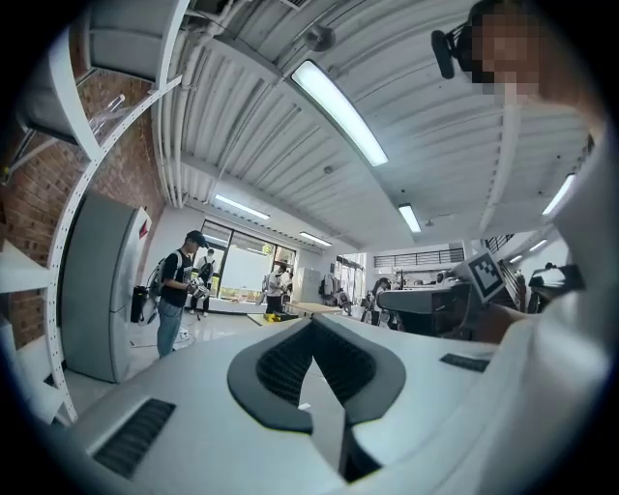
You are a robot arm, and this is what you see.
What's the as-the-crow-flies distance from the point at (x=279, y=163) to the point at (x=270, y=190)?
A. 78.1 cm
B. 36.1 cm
A
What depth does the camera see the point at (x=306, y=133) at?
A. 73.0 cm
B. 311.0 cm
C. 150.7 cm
C
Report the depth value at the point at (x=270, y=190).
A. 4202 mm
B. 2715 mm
B
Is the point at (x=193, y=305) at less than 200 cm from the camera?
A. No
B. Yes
A
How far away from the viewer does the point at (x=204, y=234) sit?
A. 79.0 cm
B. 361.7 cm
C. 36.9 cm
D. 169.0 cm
B
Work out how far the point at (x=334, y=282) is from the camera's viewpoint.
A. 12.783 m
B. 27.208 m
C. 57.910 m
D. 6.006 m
D
